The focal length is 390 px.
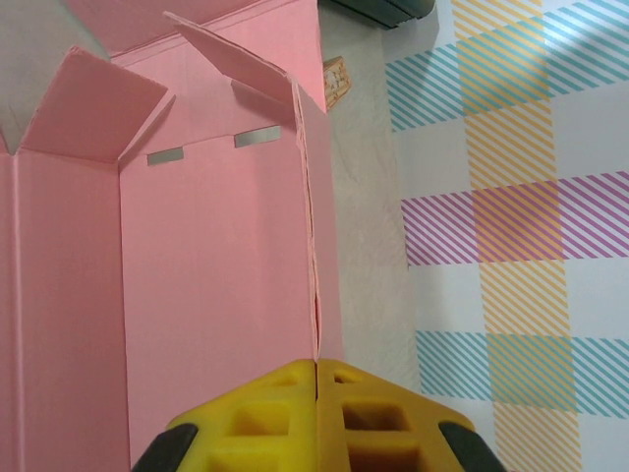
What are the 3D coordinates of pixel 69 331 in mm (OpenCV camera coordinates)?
(-93, 36, 147)

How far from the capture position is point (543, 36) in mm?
397

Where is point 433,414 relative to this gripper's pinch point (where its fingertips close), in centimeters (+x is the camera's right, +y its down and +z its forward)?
(1.9, -0.5, -2.8)

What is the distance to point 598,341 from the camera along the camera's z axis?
0.40 meters

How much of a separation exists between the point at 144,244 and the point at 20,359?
5.9 centimetres

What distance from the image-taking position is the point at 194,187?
0.15 meters

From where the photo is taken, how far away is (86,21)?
0.527 feet

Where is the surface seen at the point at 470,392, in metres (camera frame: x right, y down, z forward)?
(0.202, 0.196, 0.482)

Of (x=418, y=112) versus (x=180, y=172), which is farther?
(x=418, y=112)

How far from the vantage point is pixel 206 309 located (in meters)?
0.15

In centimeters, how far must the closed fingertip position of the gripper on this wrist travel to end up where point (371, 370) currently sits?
30.3

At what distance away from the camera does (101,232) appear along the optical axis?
0.16 metres

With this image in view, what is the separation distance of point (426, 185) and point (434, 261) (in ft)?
0.31

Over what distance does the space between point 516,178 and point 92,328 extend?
0.43 metres

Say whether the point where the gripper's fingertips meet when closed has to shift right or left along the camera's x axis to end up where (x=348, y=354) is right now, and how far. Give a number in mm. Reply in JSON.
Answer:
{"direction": "right", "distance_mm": 32}

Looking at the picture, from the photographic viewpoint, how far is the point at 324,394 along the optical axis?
73mm

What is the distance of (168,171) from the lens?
0.16 m

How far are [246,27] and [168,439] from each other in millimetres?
135

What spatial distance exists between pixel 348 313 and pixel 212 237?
0.21m

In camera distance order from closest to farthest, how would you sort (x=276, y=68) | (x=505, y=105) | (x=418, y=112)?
(x=276, y=68), (x=505, y=105), (x=418, y=112)

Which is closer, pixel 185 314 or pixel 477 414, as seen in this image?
pixel 185 314

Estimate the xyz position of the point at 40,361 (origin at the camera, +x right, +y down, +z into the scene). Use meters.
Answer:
(-0.097, 0.045, 0.138)

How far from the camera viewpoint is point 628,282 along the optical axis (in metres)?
0.38

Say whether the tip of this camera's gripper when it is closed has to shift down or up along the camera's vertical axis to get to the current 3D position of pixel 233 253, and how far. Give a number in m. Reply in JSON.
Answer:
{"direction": "up", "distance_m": 0.029}

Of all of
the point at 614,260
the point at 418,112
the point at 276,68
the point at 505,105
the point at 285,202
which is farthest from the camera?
the point at 418,112

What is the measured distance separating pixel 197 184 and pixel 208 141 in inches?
0.70

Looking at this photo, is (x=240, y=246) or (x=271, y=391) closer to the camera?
(x=271, y=391)
